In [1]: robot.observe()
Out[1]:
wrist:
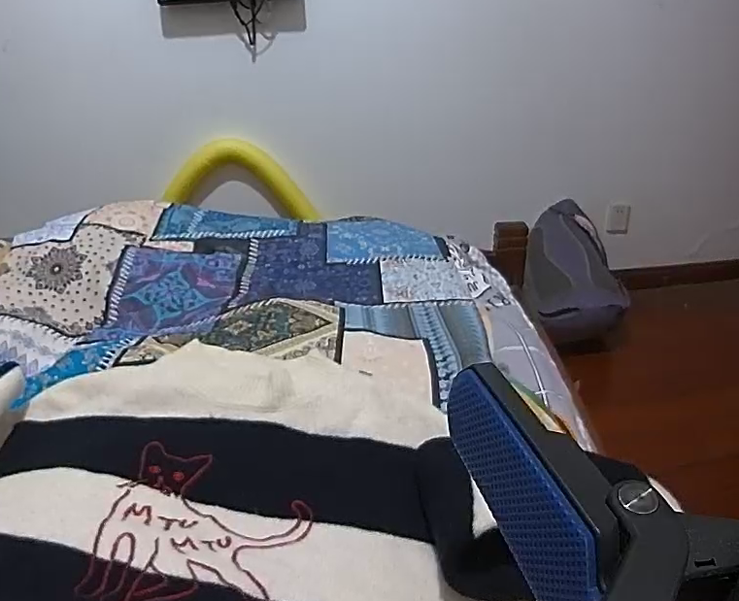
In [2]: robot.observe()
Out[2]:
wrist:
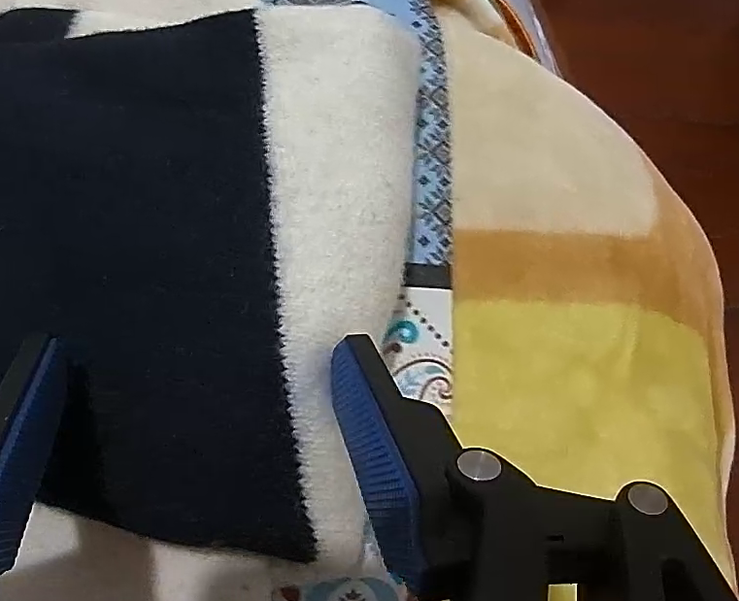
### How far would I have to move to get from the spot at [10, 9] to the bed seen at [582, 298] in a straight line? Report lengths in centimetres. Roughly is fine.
Approximately 23 cm.

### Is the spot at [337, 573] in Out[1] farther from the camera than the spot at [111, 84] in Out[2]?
Yes.

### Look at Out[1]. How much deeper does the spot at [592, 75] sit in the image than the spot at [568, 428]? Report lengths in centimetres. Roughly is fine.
Approximately 103 cm.

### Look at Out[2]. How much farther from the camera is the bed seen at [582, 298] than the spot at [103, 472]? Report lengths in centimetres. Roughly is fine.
Approximately 7 cm.

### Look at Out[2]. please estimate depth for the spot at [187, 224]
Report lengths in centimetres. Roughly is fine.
Approximately 13 cm.

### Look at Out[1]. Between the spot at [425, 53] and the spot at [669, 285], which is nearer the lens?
The spot at [425, 53].

